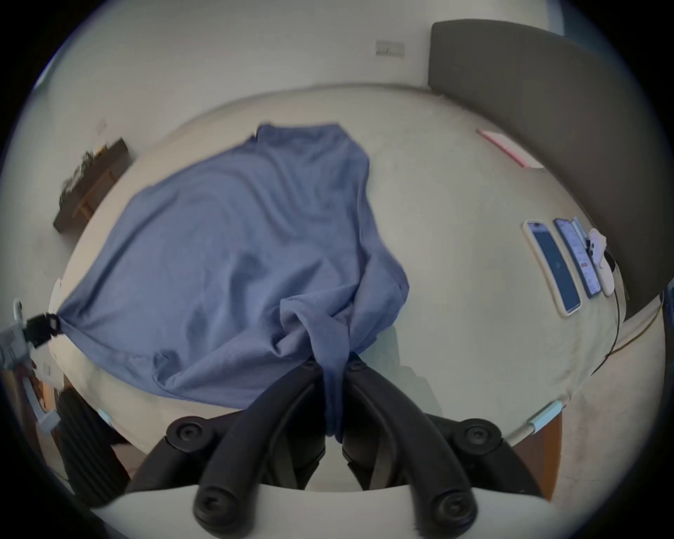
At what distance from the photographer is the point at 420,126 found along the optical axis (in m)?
0.402

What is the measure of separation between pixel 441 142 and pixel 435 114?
28.4cm

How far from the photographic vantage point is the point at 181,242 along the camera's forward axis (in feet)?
0.797

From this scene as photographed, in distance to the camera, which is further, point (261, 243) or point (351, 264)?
point (261, 243)

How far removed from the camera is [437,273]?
19.7 cm

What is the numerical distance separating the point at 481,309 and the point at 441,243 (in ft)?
0.295

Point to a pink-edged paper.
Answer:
[508, 149]

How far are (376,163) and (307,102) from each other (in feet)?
1.901

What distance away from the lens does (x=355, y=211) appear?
24.1 cm

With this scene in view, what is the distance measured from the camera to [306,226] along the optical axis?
0.232 m

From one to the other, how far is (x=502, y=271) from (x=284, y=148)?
41.8cm

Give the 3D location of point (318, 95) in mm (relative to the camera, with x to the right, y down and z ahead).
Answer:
(-82, -755, 646)

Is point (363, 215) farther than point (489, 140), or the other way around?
point (489, 140)

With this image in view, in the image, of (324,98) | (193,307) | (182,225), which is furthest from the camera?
(324,98)

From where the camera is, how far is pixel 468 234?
0.220 meters

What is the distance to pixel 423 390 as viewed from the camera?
145 mm

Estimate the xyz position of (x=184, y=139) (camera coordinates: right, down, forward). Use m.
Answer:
(-0.718, -0.614, 0.614)

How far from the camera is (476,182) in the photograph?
27.6cm
